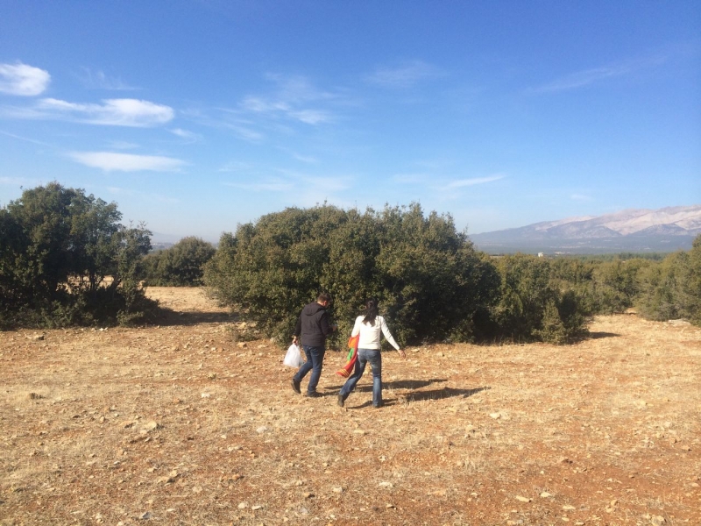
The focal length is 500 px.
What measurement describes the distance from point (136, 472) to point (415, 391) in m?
5.04

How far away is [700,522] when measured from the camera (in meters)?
4.23

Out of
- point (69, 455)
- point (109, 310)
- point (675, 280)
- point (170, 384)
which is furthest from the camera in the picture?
point (675, 280)

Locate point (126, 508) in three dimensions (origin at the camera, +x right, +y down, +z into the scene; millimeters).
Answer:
(-1987, 2174, 4395)

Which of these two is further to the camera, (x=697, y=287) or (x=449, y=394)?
(x=697, y=287)

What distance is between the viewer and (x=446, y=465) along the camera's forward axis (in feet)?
17.9

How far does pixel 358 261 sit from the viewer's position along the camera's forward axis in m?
12.8

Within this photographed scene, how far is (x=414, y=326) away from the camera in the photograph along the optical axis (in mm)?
14250

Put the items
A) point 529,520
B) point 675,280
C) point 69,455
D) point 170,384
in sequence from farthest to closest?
point 675,280 → point 170,384 → point 69,455 → point 529,520

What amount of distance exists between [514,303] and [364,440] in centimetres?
975

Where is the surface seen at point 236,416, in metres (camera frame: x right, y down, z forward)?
(-1.65, 2.22, 7.13)

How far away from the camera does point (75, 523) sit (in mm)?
4098

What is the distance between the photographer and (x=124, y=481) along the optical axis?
493 centimetres

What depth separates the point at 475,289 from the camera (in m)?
14.9

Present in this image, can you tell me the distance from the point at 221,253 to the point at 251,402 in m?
8.61

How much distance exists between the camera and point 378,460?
5.60m

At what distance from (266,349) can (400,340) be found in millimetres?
3498

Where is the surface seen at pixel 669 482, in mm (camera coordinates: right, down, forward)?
(3243, 2229, 5027)

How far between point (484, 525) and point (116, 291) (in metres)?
15.5

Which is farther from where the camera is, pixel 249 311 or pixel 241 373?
pixel 249 311

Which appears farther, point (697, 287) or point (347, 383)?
point (697, 287)

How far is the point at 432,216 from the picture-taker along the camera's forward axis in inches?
588

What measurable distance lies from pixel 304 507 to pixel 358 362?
11.2ft
